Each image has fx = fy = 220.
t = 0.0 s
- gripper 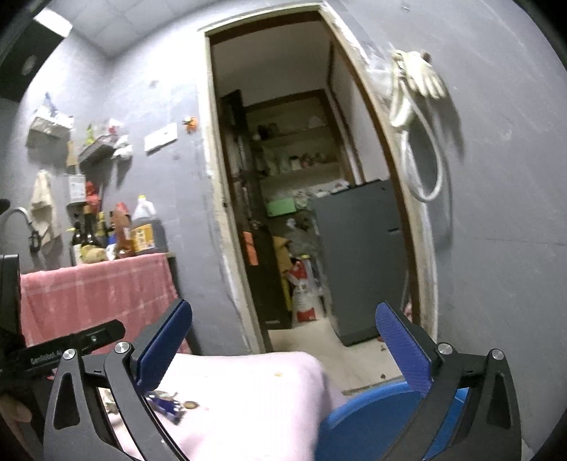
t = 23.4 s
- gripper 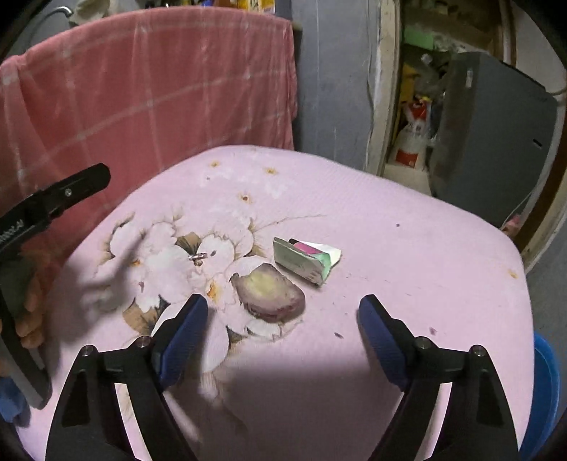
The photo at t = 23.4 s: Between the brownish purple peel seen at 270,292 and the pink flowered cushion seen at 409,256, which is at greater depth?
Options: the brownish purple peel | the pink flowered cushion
the pink flowered cushion
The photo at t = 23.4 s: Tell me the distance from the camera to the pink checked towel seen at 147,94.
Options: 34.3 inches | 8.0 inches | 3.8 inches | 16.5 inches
8.0 inches
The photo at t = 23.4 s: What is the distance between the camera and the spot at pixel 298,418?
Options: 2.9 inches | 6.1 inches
2.9 inches
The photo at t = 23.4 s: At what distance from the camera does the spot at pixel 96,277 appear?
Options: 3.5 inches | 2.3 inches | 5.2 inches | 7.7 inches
5.2 inches
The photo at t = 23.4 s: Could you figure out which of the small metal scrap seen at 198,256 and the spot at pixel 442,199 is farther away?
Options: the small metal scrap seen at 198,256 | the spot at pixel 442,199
the spot at pixel 442,199
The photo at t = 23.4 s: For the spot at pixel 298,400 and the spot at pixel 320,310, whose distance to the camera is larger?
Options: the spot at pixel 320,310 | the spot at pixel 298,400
the spot at pixel 320,310
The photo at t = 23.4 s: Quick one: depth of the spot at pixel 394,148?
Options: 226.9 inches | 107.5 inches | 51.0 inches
51.0 inches
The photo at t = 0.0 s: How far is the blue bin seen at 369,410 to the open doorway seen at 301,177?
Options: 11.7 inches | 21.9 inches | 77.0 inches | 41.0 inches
77.0 inches
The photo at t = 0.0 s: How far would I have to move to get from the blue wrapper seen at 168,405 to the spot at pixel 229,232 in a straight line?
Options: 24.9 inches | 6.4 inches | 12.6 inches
24.9 inches
